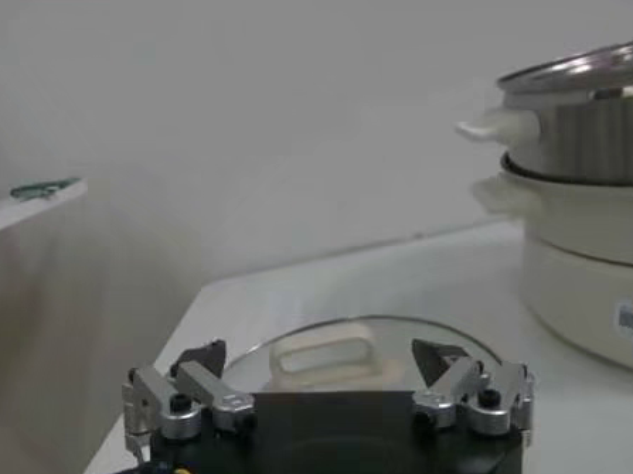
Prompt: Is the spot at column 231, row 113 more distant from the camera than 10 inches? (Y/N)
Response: Y

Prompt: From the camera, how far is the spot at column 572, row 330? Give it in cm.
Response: 38 centimetres

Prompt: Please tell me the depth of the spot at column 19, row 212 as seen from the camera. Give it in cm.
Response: 48 centimetres

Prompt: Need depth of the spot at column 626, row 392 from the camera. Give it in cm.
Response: 33 centimetres

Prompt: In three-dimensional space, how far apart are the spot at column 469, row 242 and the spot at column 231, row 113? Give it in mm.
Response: 386 millimetres

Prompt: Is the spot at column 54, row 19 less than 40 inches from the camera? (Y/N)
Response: Y

